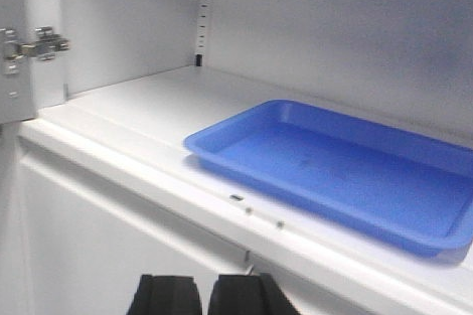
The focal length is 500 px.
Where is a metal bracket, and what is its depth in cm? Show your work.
Location: (14, 49)
Opposite edges: (0, 51), (68, 48)
Size in the image = sqrt((68 - 0)**2 + (51 - 48)**2) = 68 px
Actual size ~ 9.6 cm
Distance from the camera = focal length * actual size / size in the image = 500 * 9.6 / 68 = 70.6 cm
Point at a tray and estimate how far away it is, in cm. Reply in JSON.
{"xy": [414, 190], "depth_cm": 58.1}
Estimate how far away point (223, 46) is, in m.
0.987
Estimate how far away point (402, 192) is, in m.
0.574
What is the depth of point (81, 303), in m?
0.760
